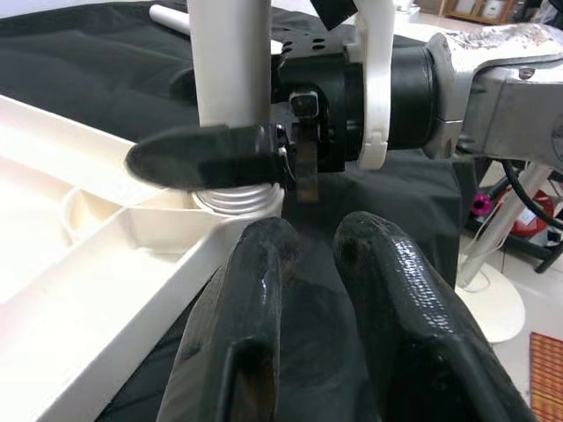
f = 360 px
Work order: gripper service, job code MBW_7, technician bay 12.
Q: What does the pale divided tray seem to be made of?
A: Smooth plastic, it seems.
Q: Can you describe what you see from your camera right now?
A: Two dark, glossy gripper fingers reach in from the bottom, with a pale divided tray to their left and a white cylindrical object standing behind them. Another robot arm with a black and grey body comes in from the right, its black finger in front of the white cylinder. Black cloth or sheeting covers the surface below, and a white round base and some red items are visible on the floor at the right.
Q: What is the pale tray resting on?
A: The pale tray is on a surface covered with black sheeting.
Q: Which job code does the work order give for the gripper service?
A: The job code is MBW_7.
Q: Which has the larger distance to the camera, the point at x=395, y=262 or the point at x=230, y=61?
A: point at x=230, y=61
